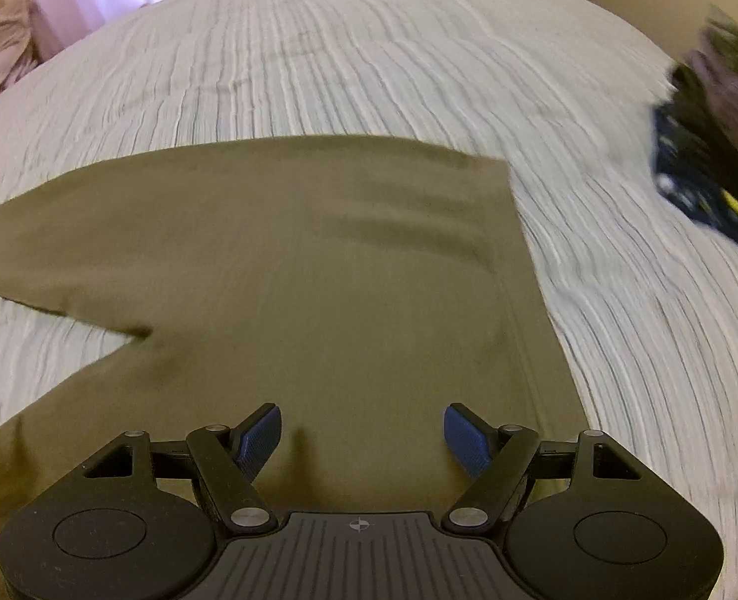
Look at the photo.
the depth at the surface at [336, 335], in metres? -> 0.21 metres.
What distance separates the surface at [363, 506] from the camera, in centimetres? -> 15 centimetres.
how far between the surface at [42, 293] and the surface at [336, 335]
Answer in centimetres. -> 28 centimetres.
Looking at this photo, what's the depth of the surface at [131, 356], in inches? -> 8 inches.
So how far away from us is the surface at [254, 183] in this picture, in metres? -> 0.27 metres.
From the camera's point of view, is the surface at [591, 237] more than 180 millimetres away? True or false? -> True.
